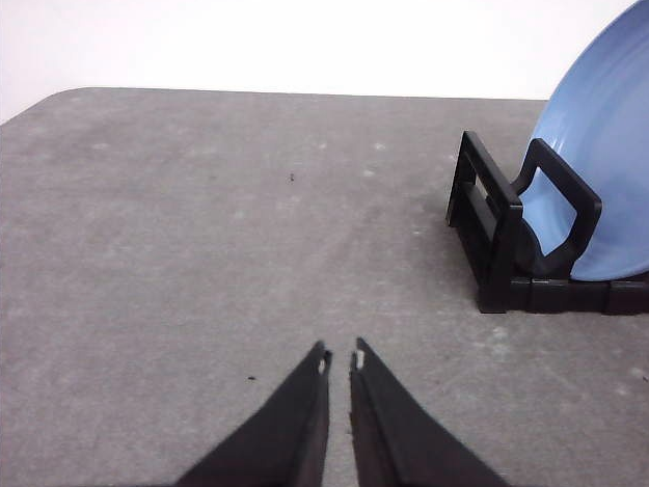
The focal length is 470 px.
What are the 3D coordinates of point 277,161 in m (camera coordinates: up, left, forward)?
(0.087, 0.049, 0.501)

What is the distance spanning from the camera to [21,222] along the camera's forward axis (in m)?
0.391

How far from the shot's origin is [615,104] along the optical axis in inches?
13.47

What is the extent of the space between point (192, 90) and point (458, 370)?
0.600 metres

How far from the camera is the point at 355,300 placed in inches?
12.36

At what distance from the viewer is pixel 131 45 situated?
691mm

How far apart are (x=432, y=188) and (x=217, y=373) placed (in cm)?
28.2

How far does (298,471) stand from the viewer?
74 mm

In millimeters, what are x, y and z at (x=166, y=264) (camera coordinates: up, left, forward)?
(-15, 114, 346)

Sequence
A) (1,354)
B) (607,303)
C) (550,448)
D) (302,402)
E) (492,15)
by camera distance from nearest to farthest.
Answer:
(302,402), (550,448), (1,354), (607,303), (492,15)

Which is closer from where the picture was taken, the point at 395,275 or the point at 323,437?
the point at 323,437

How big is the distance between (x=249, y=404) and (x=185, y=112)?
1.587 feet

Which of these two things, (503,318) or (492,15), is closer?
(503,318)

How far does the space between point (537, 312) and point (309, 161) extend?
284 mm

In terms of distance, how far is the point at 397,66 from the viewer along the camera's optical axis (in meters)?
0.691

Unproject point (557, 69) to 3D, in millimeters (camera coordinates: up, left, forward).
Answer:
(256, -341, 683)

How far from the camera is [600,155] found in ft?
1.119

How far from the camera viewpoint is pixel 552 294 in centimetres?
29.9

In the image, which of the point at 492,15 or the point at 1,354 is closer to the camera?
the point at 1,354

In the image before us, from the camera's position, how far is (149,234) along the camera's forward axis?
379 millimetres

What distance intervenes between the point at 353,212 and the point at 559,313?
183 mm

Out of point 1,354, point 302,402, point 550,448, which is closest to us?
point 302,402

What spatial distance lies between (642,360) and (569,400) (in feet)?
0.203
